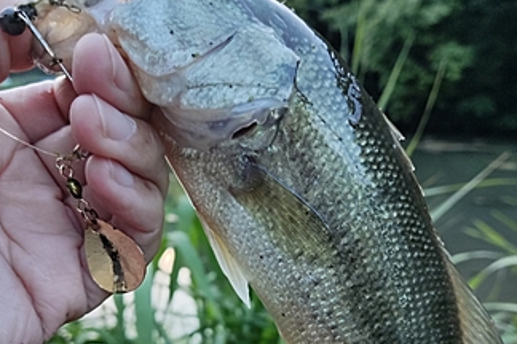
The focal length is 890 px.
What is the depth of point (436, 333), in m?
0.287
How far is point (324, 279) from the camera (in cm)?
27.1
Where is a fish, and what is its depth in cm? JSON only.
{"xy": [311, 238], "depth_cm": 26.7}
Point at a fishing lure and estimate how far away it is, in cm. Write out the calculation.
Position in the image: (98, 233)
Endpoints: (11, 10), (123, 290)
Span in pixels = sqrt((123 - 11)^2 + (290 - 10)^2) = 302 px
True span: about 9.0 cm
Distance = focal length * true span / span in pixels = 890 * 9.0 / 302 = 26.5 cm
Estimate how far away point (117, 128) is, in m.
0.252
